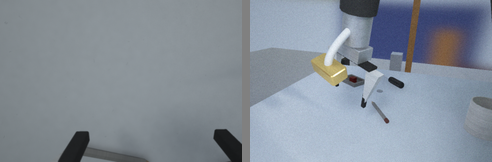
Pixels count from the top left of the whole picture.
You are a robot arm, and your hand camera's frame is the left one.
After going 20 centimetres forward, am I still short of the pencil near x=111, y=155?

no

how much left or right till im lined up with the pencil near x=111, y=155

That's 43 millimetres to the left.

